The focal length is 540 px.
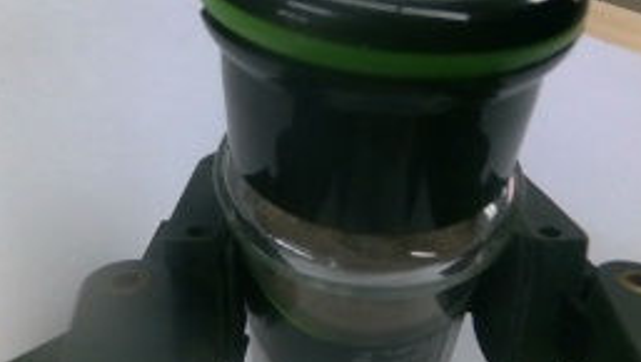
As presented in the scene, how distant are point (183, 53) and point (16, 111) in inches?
2.97

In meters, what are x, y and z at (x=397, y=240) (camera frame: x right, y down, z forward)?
(0.009, 0.007, 0.061)

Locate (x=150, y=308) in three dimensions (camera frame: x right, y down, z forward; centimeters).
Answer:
(-1.9, 1.4, 6.2)

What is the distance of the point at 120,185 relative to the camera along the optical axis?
18.5cm

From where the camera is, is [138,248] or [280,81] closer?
[280,81]

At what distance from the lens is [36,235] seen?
16.7cm

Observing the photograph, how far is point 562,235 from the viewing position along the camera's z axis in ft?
0.24

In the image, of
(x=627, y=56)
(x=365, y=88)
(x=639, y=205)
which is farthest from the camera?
(x=627, y=56)

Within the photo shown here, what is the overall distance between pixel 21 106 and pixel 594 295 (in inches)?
8.45

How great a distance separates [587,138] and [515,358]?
0.17m

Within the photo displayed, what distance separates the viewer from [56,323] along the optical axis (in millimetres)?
147

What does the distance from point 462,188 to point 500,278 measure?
27 millimetres

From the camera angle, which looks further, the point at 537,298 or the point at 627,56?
the point at 627,56

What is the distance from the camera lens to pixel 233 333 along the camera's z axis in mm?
77

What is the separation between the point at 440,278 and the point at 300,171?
22mm

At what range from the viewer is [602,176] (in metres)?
0.21

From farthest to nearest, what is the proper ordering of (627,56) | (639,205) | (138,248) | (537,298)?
(627,56) → (639,205) → (138,248) → (537,298)

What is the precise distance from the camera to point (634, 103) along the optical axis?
0.793 feet

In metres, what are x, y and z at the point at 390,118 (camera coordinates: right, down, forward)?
(0.006, -0.006, 0.050)

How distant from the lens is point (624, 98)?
0.24 meters

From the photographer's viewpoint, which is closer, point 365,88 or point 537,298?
point 365,88

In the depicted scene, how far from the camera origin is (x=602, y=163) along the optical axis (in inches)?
8.32

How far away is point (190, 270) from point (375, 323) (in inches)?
0.99
